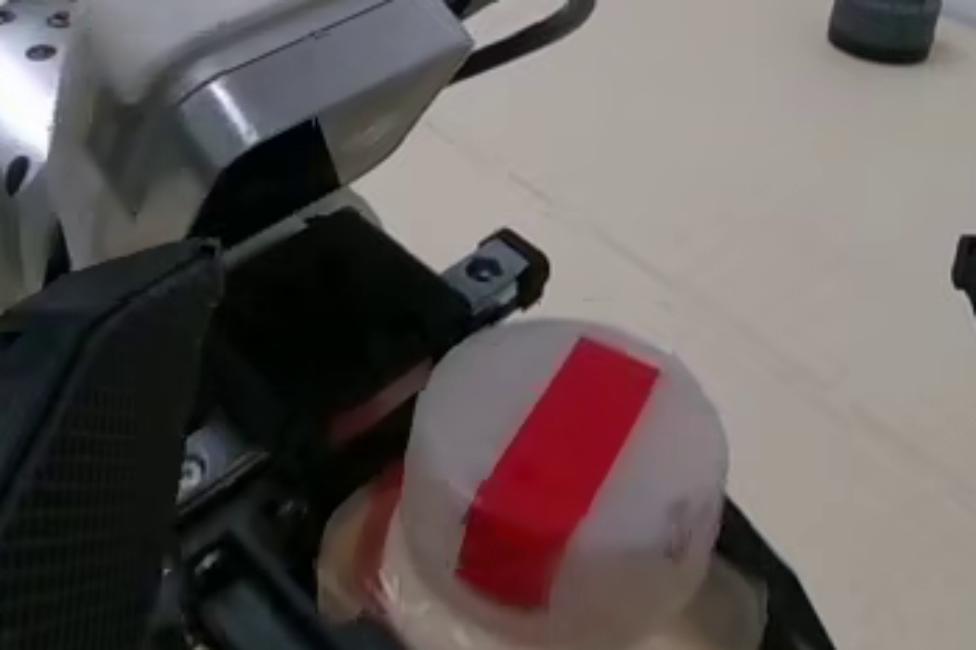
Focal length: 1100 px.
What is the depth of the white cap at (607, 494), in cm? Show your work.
True size ≈ 3.8 cm
Edges: (407, 454), (719, 517)
Apparent size = √((719 - 407)² + (517 - 454)²) = 318 px
Distance from the camera = focal length · true size / apparent size = 1100 · 3.8 / 318 = 13.1 cm
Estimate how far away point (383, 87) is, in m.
0.125
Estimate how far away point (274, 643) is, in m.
0.132
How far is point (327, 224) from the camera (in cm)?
18.8
